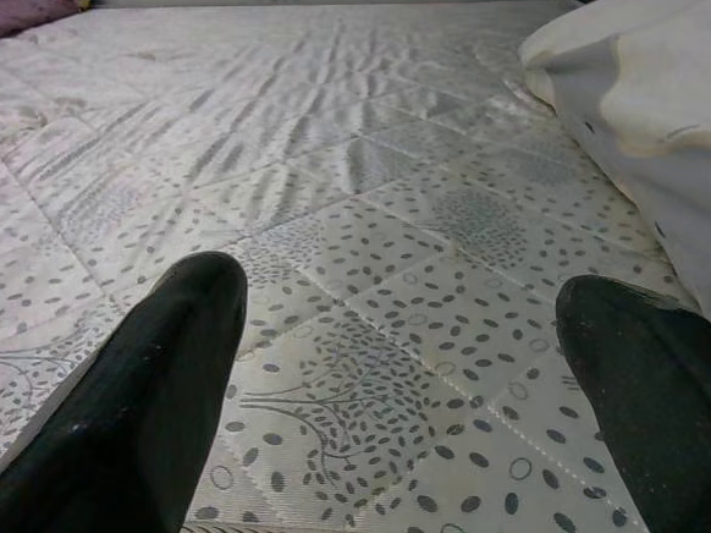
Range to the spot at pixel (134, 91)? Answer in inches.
Approximately 26.9 in.
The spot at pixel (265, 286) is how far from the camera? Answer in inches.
Approximately 12.4 in.
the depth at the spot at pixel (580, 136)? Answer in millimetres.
Approximately 455 mm.
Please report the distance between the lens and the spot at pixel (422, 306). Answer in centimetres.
Approximately 29.5 cm.
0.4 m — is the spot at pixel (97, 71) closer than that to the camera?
No.
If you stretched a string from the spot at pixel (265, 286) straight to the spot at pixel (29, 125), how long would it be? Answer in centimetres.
Approximately 45.9 cm.
